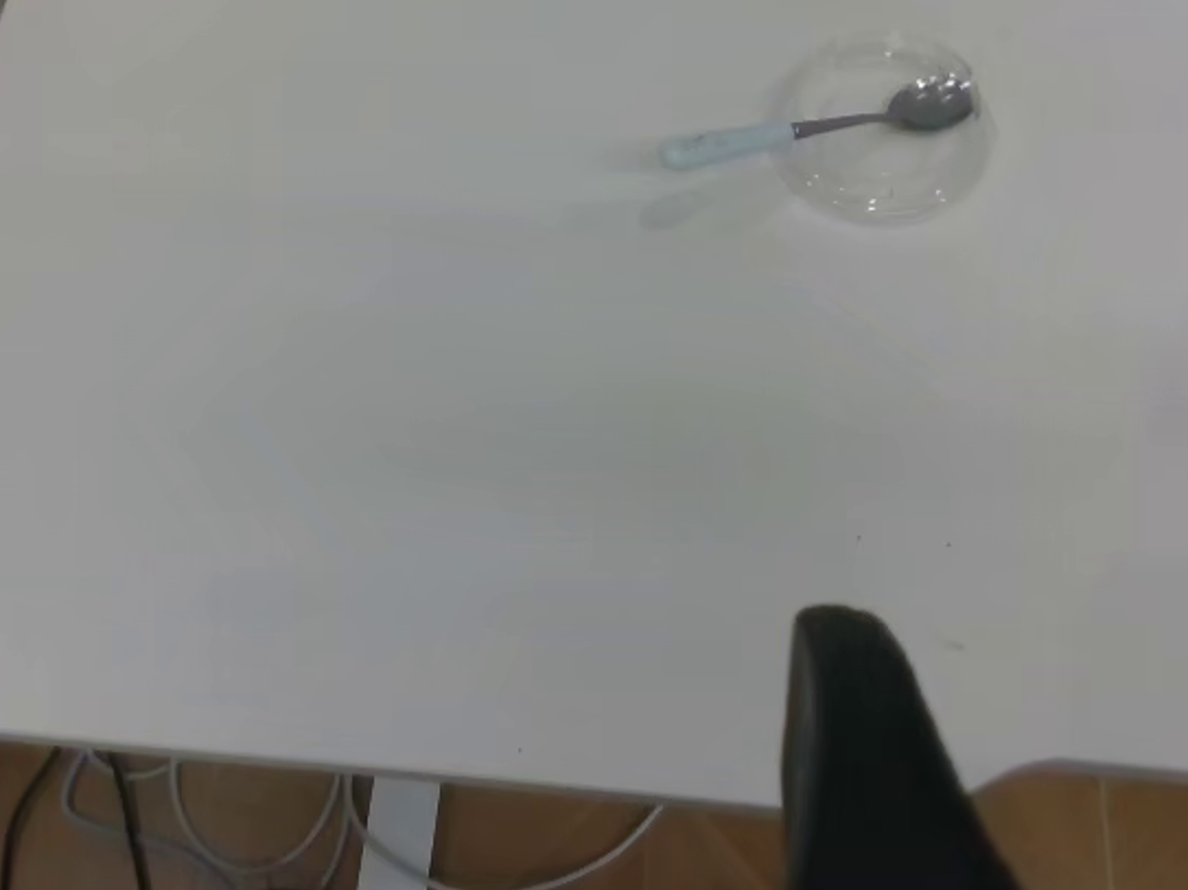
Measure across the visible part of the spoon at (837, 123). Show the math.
True span: about 13.1 cm
Endpoints: (662, 158), (973, 96)
Span in the image = sqrt((973 - 662)^2 + (158 - 96)^2) = 317 px
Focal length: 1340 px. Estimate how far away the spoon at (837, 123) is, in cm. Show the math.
Distance from the camera = focal length * true span / span in the image = 1340 * 13.1 / 317 = 55.4 cm
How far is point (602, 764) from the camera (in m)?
0.451
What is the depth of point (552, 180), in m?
0.554
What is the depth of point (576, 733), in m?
0.456
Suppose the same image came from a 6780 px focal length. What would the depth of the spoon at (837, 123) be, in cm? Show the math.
Distance from the camera = focal length * true span / span in the image = 6780 * 13.1 / 317 = 280.2 cm
